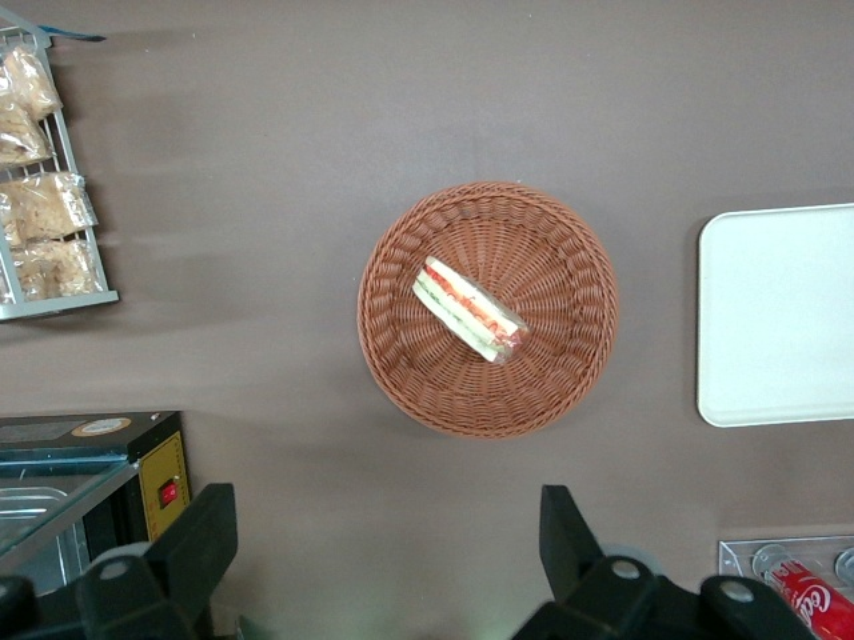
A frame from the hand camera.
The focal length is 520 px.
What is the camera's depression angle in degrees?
82 deg
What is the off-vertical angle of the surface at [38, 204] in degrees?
73 deg
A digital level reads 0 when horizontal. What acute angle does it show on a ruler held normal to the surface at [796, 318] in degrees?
90 deg
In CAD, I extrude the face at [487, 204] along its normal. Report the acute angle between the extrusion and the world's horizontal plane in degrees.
27 deg
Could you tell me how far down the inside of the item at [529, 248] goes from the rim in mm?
45 mm
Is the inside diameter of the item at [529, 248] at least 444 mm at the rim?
no
